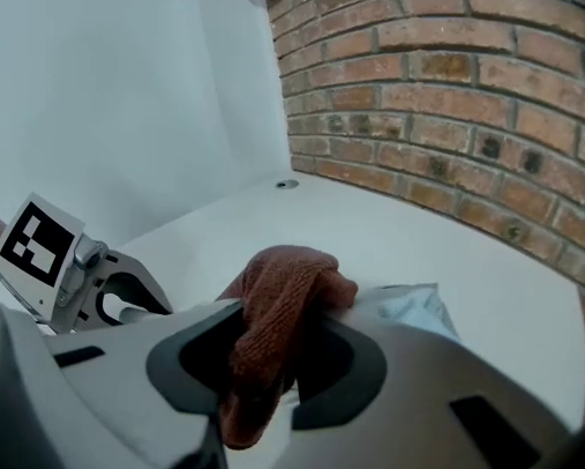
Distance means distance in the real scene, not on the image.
As the crow flies, the spot at (274, 240) to the spot at (392, 135) is 31.6 cm.
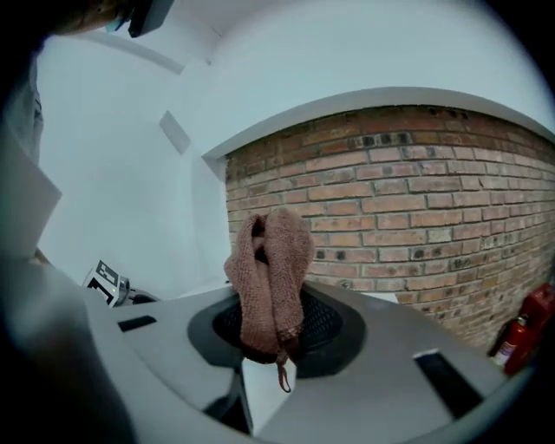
As the crow flies, the spot at (361, 187) to the spot at (330, 168) is 13.4 cm.
